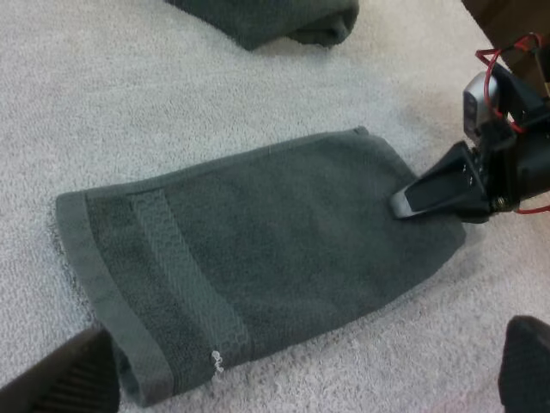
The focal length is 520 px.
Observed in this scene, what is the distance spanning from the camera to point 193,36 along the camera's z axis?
1.513 feet

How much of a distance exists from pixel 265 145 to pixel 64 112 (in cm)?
15.1

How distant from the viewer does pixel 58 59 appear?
1.300 feet

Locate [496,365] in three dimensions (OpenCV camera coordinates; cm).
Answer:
(17.1, 12.2, 43.1)

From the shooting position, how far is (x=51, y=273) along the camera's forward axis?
323 millimetres

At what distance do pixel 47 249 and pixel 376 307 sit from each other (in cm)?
23.3

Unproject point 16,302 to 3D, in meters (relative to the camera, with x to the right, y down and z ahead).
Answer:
(-0.156, 0.050, 0.306)

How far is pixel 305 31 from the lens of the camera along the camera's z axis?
50.7cm

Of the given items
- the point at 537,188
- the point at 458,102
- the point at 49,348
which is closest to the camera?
the point at 49,348

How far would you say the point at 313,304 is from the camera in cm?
37.2

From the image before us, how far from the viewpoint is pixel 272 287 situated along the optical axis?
1.189 feet

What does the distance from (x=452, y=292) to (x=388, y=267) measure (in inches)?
2.60

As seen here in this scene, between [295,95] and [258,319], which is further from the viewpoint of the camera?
[295,95]

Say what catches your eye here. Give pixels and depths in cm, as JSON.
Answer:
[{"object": "towel", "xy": [257, 258], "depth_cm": 36.7}]

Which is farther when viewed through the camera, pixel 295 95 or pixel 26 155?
pixel 295 95

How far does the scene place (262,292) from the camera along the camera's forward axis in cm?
35.8

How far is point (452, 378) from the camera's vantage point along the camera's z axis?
0.41 metres

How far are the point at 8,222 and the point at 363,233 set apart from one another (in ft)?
0.83
